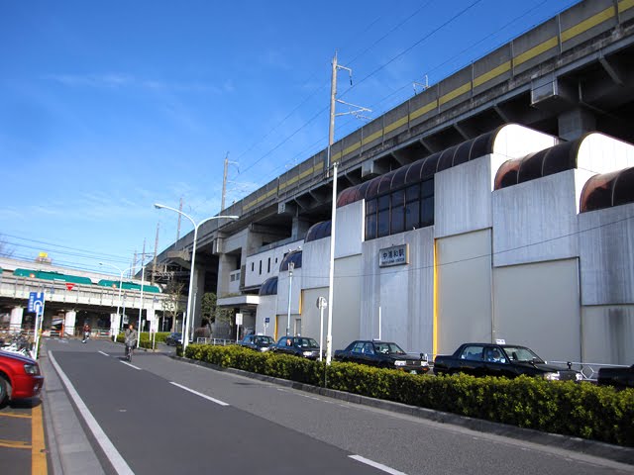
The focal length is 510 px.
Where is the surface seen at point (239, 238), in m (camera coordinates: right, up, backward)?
(-9.80, -0.19, -64.81)

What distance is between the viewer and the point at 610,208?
709 inches

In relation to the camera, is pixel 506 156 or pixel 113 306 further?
pixel 113 306

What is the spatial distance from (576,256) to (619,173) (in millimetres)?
3509

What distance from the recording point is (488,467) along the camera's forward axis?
692 cm

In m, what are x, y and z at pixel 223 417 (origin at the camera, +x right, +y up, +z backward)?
(-1.85, -3.56, -10.19)

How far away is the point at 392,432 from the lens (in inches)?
365

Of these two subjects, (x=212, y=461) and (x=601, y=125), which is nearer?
(x=212, y=461)

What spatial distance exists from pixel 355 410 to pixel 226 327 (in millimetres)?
49955

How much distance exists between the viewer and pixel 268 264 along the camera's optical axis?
177 feet

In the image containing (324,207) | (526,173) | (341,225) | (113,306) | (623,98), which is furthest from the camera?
(113,306)

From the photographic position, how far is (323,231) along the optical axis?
35.3 meters

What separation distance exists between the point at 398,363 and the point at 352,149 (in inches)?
1110

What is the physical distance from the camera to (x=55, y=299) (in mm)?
65562

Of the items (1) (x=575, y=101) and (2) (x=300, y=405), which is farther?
(1) (x=575, y=101)

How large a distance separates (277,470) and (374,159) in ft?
111

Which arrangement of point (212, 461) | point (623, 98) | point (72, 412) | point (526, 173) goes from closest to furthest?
point (212, 461)
point (72, 412)
point (526, 173)
point (623, 98)

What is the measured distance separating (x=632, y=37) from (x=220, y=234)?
54804 millimetres

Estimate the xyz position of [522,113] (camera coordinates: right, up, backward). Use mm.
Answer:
(11582, 7005, -28969)

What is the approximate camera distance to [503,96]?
1107 inches

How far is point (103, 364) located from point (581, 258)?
66.3 feet

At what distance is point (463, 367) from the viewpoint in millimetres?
15055

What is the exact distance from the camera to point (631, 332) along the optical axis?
55.2 feet
